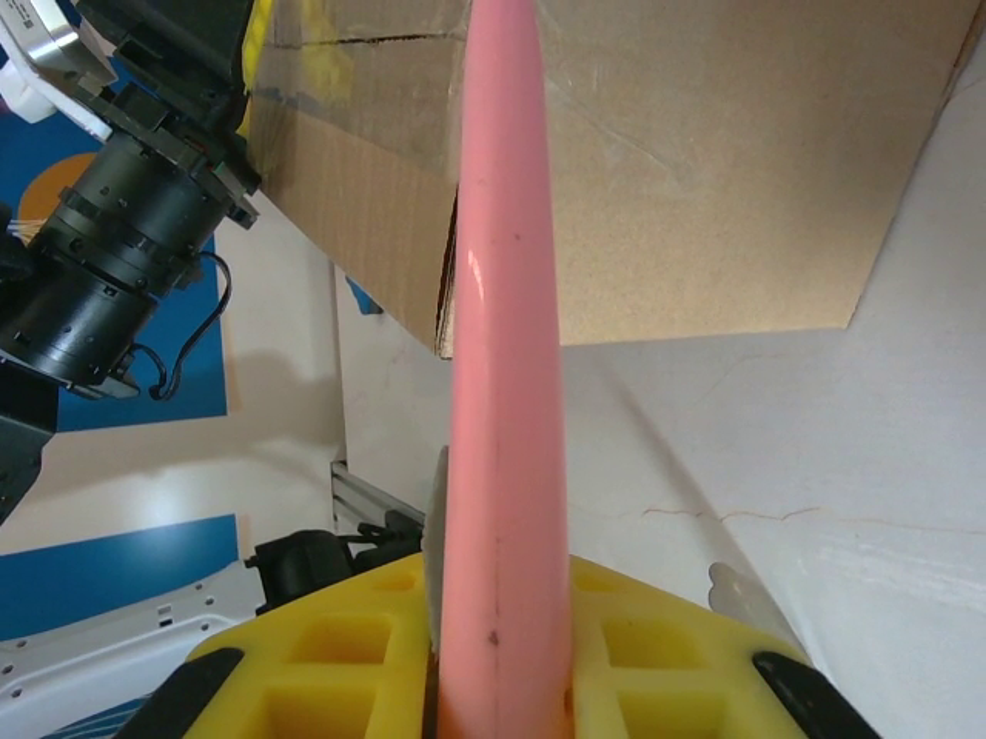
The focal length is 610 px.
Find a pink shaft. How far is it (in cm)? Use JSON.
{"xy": [504, 668], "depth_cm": 5.7}
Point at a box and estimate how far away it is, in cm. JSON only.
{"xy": [737, 139], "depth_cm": 14.2}
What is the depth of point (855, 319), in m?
0.21
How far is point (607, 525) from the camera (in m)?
0.34
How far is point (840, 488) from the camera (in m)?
0.22
